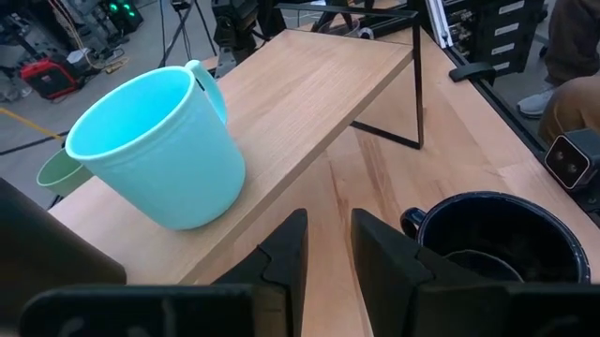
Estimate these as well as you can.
Considering the thin dark bracket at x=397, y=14 and the cyan mug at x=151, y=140, the object farther from the gripper's fingertips is the thin dark bracket.
Vertical direction in the photo, the cyan mug to the black cup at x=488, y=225: down.
the depth move for the black cup to reach the cyan mug, relative to the camera, is closer
Horizontal move in the image needed to bring the thin dark bracket to the black cup: right.
